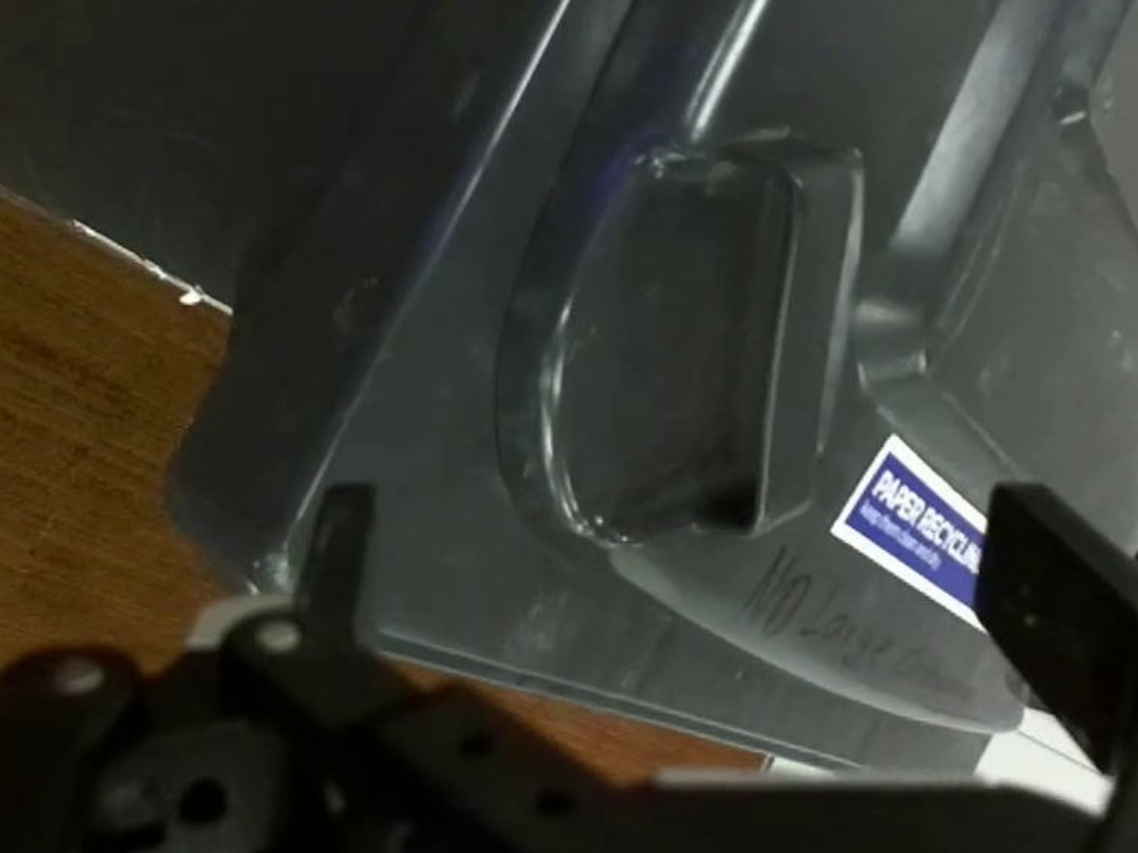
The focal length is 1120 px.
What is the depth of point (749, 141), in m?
0.26
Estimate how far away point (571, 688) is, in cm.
34.3
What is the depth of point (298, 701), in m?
0.10
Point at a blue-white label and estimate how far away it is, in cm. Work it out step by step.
Pixel: (908, 522)
Edge pixels: (902, 578), (957, 492)
Apparent size = √((957 - 902)² + (578 - 492)²) = 102 px
Real size ≈ 3.4 cm
Distance from the camera = focal length × real size / apparent size = 1120 × 3.4 / 102 = 37.3 cm
